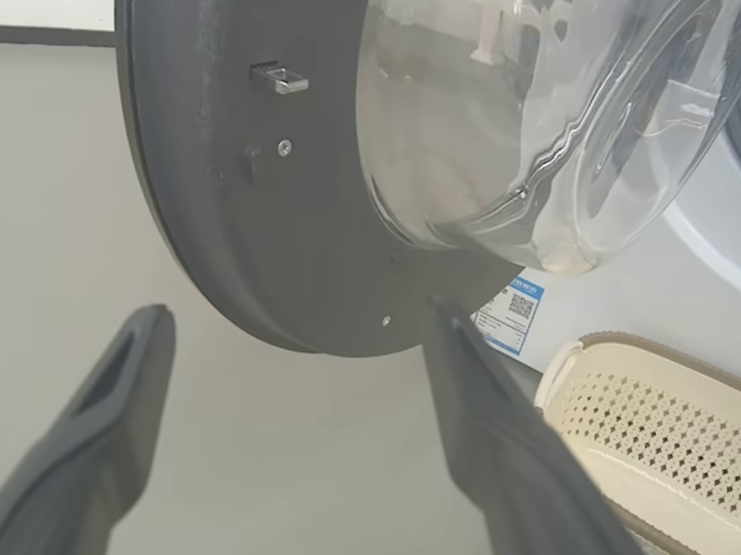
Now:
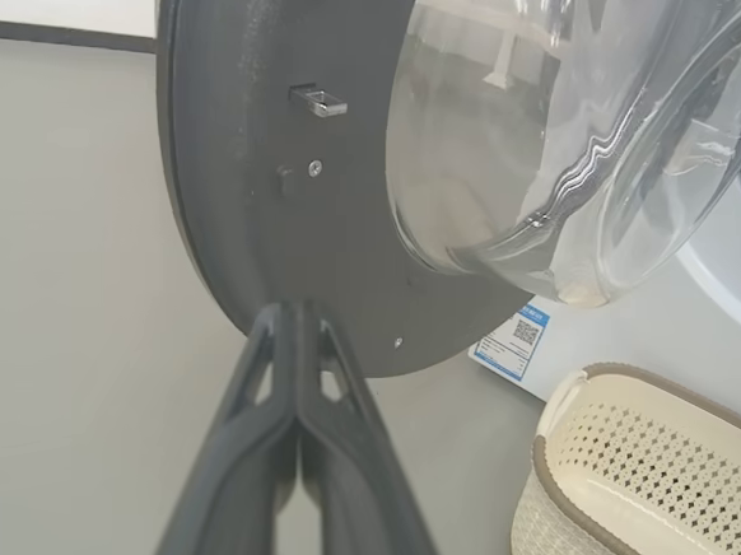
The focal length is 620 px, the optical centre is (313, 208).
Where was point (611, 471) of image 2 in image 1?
[613, 440]
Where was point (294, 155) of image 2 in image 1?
[262, 136]
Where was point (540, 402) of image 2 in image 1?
[537, 375]
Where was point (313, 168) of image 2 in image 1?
[283, 148]
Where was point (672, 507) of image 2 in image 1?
[675, 472]
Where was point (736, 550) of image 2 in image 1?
[740, 511]
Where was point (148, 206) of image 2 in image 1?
[143, 201]
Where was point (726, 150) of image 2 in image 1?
[706, 111]
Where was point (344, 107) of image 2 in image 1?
[305, 83]
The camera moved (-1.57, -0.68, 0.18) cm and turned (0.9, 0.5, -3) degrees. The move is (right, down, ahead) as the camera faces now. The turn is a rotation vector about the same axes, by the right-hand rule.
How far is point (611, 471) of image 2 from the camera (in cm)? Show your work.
Same point in image 1: (613, 440)
Lens distortion: small
With the camera's turn undone = (613, 440) rotated by (-0.9, -0.5, 3) degrees = (595, 466)
Disparity in x = 595 - 611 = -16 px
Pixels from centre = 595 - 313 = 282 px
Depth = (focal length · move right - pixels from centre · move ahead) / disparity = (620 · (-1.57) - 282 · 0.18) / (-16) = (-973.4 - 50.76) / (-16) = -1024.16 / (-16) = 64.0 cm
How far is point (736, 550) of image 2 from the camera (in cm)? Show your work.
Same point in image 1: (740, 511)
Lens distortion: too large to triangulate
Depth ≈ 59.1 cm
